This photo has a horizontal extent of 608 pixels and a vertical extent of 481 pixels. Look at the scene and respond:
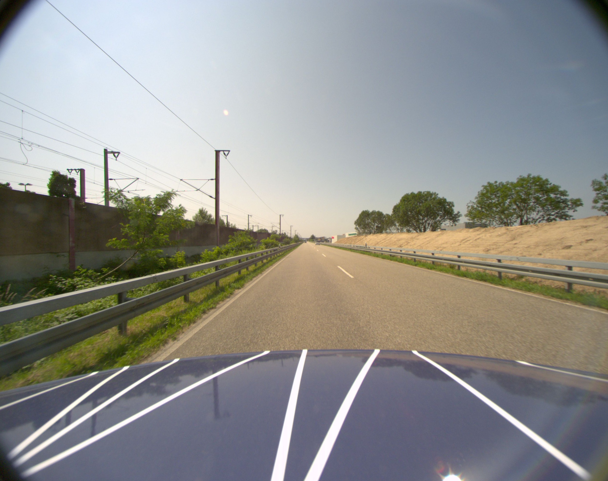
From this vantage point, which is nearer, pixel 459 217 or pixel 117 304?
pixel 117 304

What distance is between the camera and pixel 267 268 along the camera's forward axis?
12665 mm

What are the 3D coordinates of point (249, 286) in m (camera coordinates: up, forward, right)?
(-1.67, 8.20, -2.14)

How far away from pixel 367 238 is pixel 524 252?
30.4 m

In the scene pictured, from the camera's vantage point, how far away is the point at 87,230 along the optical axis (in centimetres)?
963

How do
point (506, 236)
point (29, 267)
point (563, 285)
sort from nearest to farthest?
point (563, 285) < point (29, 267) < point (506, 236)

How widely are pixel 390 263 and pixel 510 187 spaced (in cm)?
2659

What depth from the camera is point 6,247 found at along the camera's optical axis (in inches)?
277

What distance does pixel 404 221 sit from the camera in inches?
1774

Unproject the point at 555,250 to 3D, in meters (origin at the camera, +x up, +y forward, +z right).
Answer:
(-0.31, 8.84, 10.38)

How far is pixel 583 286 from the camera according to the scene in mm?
5068

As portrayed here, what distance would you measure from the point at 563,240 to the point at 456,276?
503 cm

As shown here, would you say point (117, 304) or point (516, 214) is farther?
point (516, 214)

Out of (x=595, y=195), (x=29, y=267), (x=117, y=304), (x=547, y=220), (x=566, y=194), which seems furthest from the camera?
(x=566, y=194)

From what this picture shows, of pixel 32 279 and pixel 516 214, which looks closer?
pixel 32 279

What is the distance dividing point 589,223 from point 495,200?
22.2m

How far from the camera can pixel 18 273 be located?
24.0ft

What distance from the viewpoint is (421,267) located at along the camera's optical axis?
1155 centimetres

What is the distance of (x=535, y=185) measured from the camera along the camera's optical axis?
24.9 meters

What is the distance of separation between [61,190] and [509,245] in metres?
57.1

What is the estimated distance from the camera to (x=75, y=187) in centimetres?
3682

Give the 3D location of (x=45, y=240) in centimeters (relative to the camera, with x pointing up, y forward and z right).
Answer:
(8, 807, -983)

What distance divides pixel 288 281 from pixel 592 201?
26579 mm
